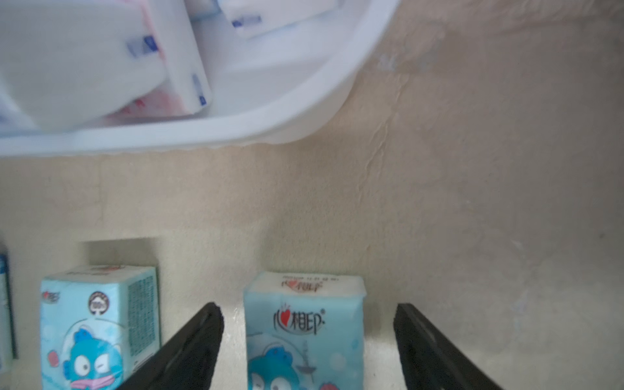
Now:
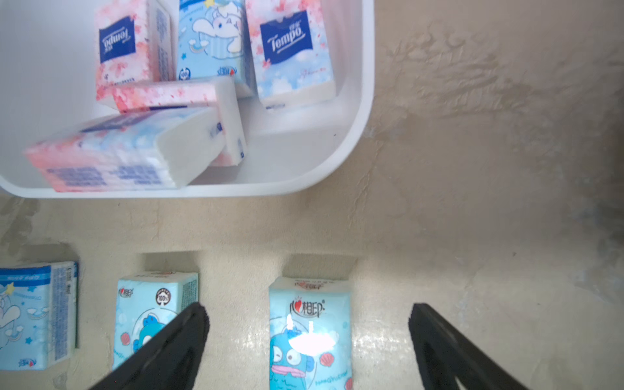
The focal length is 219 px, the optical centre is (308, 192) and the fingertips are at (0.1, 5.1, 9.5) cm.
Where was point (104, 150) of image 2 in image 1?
out of view
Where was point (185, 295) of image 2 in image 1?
[134, 299]
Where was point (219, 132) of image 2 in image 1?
[152, 52]
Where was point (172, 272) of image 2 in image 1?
[120, 266]
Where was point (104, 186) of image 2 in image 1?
out of view
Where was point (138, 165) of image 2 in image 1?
out of view
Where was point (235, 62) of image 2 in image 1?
out of view
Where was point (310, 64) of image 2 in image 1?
out of view
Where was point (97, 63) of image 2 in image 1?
out of view
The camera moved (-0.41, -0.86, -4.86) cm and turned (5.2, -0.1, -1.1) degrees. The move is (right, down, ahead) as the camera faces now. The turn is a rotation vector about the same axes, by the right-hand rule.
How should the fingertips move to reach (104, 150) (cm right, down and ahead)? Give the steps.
Same point in image 1: out of view, so can't triangulate
Depth by eye: about 9.9 cm
Right of the camera = (x - centre x) * depth / focal length = (104 - 308) * 9.9 / 219 = -9.2 cm
Down from the camera = (y - centre y) * depth / focal length = (150 - 192) * 9.9 / 219 = -1.9 cm
From the fingertips = (right, down, depth) - fingertips = (-9.2, -1.9, 9.9) - (0.1, 5.1, 9.5) = (-9.3, -7.0, 0.4) cm
Between the fingers? no
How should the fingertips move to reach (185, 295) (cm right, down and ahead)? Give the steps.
Same point in image 1: (134, 299)
Lens distortion: small
Corrected for the turn = (134, 299) rotated by (-5.2, 0.1, 1.1) degrees = (124, 321)
Parallax in x = 124 - 185 = -61 px
Pixels from centre = 124 - 308 = -184 px
Depth = (focal length * move right - pixels from centre * move ahead) / parallax = (219 * (-0.41) - (-184) * (-4.86)) / (-61) = (-89.79 - 894.24) / (-61) = -984.03 / (-61) = 16.1 cm
Right of the camera: about -9.0 cm
Down from the camera: about 7.0 cm
From the fingertips = (right, down, depth) - fingertips = (-9.0, 7.0, 16.1) - (0.1, 5.1, 9.5) = (-9.1, 1.9, 6.6) cm
Between the fingers? no
